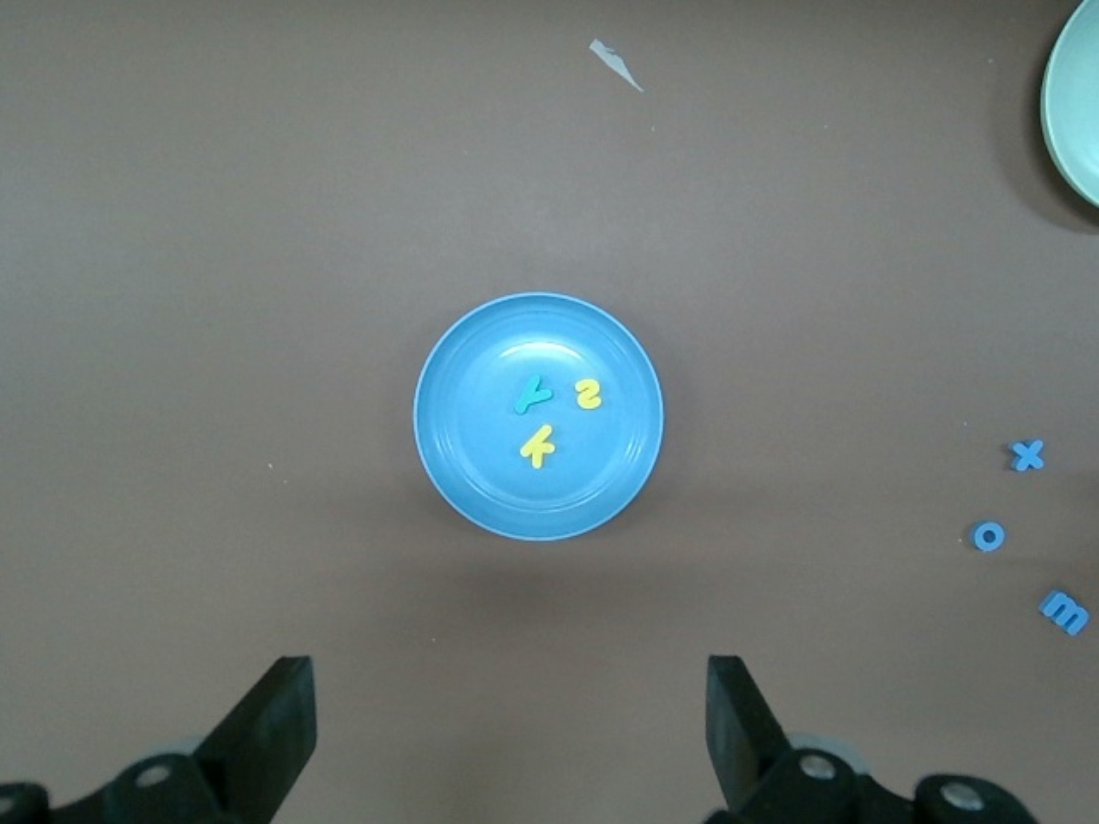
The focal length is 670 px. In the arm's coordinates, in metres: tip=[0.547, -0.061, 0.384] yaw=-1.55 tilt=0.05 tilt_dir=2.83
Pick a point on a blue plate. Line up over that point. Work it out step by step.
Blue plate: at (540, 407)
Spot straight below the gripper: (550, 432)
Offset right in the picture ≈ -0.008 m
Offset up in the picture ≈ 0.020 m
Picture right, in the arm's axes = (cos(yaw), sin(yaw)) = (cos(-1.55), sin(-1.55)) = (0.021, -1.000)
Picture up, in the arm's axes = (-sin(yaw), cos(yaw)) = (1.000, 0.021)
Move = offset right × picture right + offset up × picture up = -0.008 × (0.021, -1.000) + 0.020 × (1.000, 0.021) = (0.020, 0.008) m
Goal = tip + move = (0.547, -0.061) + (0.020, 0.008) = (0.567, -0.053) m
Length of the move = √(0.020² + 0.008²) = 0.022 m
Already lined up (within 0.02 m)? 0.022 ≥ 0.02, so no
